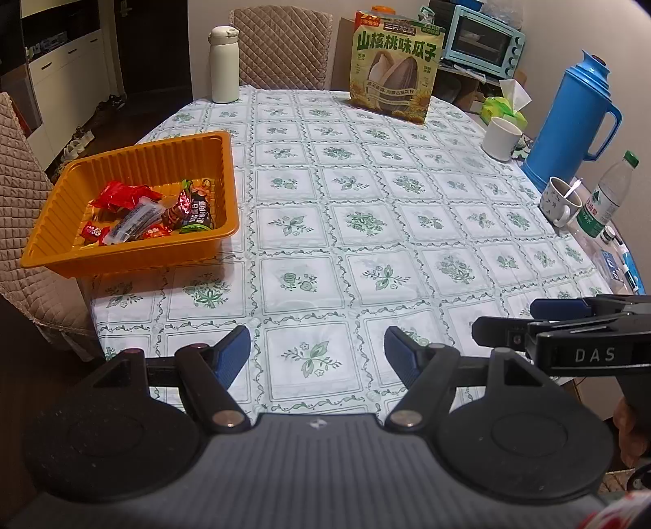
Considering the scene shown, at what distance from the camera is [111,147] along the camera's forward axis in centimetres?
179.9

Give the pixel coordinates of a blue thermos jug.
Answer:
(569, 122)

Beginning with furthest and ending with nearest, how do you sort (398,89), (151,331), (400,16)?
(398,89), (400,16), (151,331)

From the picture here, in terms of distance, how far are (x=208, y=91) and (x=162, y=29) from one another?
1.697 m

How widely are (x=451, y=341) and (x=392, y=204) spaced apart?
21.7 cm

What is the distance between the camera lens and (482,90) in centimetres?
116.4

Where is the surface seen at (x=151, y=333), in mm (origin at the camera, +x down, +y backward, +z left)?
(77, -267, 168)

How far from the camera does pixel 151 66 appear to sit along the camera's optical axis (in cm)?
226.2

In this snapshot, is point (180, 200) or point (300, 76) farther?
point (300, 76)

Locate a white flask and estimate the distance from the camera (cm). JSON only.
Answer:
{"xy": [223, 65], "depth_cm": 55.2}

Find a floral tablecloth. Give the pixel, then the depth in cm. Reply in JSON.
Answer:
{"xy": [365, 220], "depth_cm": 40.3}

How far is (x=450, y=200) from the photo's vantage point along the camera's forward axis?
0.458 meters

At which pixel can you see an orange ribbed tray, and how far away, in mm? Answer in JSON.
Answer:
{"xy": [122, 252], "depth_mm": 251}

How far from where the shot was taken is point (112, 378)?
2.81 inches

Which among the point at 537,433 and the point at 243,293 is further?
the point at 243,293

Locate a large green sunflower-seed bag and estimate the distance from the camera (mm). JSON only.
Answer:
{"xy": [394, 68], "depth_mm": 552}

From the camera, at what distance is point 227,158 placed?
358mm

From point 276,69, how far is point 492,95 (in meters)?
1.072

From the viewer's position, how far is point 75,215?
1.092ft

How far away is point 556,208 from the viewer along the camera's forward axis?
439mm

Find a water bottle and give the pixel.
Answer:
(606, 195)

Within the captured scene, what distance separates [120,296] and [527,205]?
0.684 m

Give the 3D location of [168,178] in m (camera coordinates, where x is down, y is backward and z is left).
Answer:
(-0.119, -0.407, 0.225)
